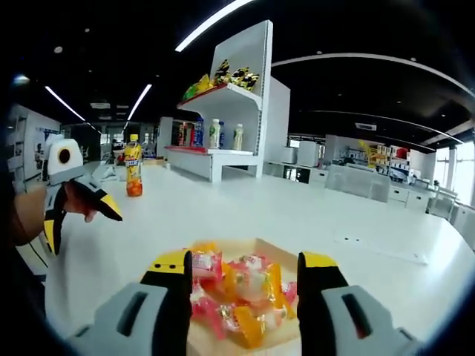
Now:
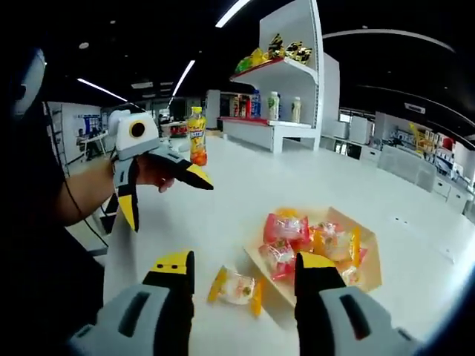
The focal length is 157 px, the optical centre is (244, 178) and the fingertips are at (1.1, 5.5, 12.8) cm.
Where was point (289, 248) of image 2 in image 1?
[197, 286]
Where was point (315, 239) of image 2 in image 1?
[226, 278]
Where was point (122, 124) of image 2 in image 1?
[52, 149]
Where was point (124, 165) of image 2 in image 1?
[53, 190]
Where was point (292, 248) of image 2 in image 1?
[201, 286]
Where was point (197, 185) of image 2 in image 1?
[109, 215]
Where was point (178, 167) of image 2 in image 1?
[95, 197]
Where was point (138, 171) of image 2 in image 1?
[66, 198]
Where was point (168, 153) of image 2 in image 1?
[90, 181]
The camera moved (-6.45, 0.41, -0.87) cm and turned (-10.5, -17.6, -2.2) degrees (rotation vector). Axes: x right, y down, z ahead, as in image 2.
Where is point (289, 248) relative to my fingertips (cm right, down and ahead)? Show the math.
Same point in image 1: (197, 286)
Lens distortion: too large to triangulate
Depth ~ 17.9 cm
Right of the camera ~ 5.7 cm
Down from the camera ~ 8.8 cm
From the fingertips = (right, down, depth) - fingertips = (5.7, 8.8, 17.9) - (1.1, 5.5, 12.8) = (4.6, 3.3, 5.1) cm
Between the fingers? no
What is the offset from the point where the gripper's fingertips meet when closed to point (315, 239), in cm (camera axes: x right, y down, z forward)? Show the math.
Same point in image 1: (226, 278)
Lens distortion: too large to triangulate
Depth ~ 17.7 cm
Right of the camera ~ 9.1 cm
Down from the camera ~ 8.0 cm
From the fingertips = (right, down, depth) - fingertips = (9.1, 8.0, 17.7) - (1.1, 5.5, 12.8) = (8.0, 2.5, 4.9) cm
Between the fingers? no
